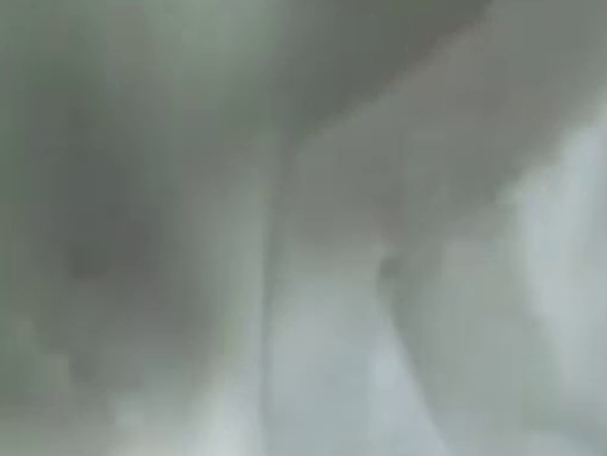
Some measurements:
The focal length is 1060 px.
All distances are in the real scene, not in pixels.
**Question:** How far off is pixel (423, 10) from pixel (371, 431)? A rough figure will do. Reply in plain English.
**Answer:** Pixel (423, 10) lies at a distance from pixel (371, 431) of about 2 in.

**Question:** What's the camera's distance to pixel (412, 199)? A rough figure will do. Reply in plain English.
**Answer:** The estimated depth of pixel (412, 199) from the camera is 5 in.

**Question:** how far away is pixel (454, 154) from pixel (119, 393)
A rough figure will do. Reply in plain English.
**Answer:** The vector from pixel (119, 393) to pixel (454, 154) has a length of 2 in.

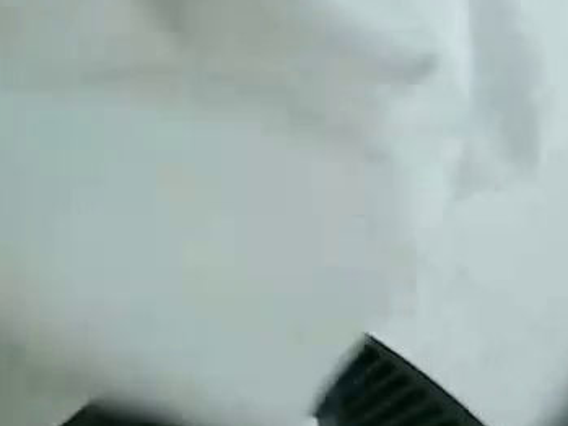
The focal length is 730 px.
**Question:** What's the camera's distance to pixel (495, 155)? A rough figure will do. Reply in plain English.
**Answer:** The estimated depth of pixel (495, 155) from the camera is 6 in.

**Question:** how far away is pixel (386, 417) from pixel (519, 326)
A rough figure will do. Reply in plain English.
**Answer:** The vector from pixel (519, 326) to pixel (386, 417) has a length of 3 in.

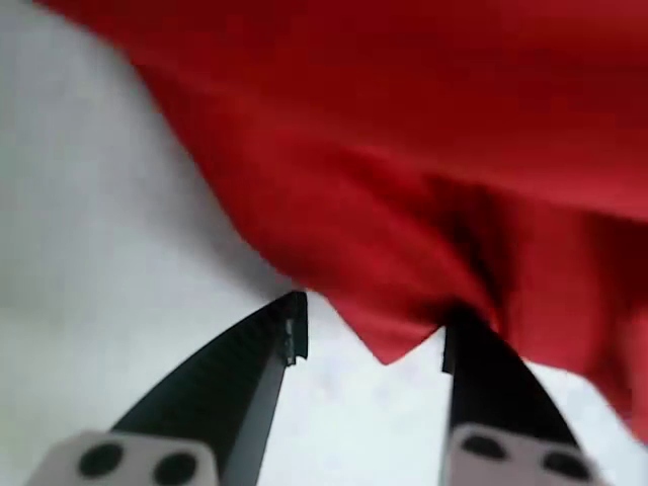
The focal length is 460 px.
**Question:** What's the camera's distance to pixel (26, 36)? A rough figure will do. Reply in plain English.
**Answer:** The estimated depth of pixel (26, 36) from the camera is 3 in.

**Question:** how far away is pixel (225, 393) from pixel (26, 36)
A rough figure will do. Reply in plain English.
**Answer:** The vector from pixel (26, 36) to pixel (225, 393) has a length of 3 in.

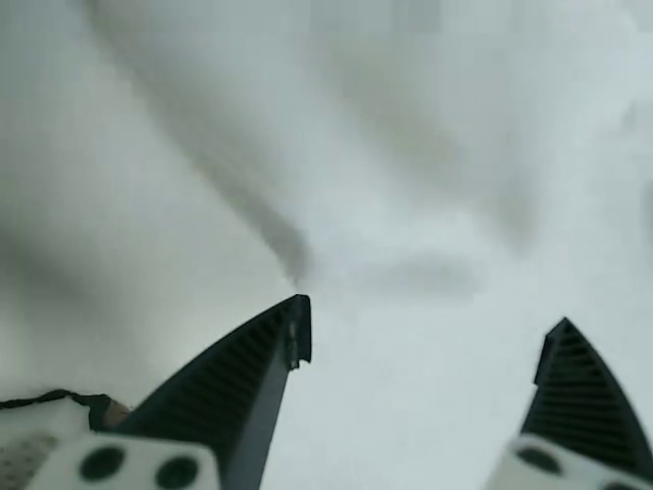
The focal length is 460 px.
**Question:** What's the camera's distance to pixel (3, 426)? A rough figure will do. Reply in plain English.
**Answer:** The estimated depth of pixel (3, 426) from the camera is 7 in.

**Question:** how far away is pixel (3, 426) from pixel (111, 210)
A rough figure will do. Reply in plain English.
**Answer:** The vector from pixel (111, 210) to pixel (3, 426) has a length of 4 in.

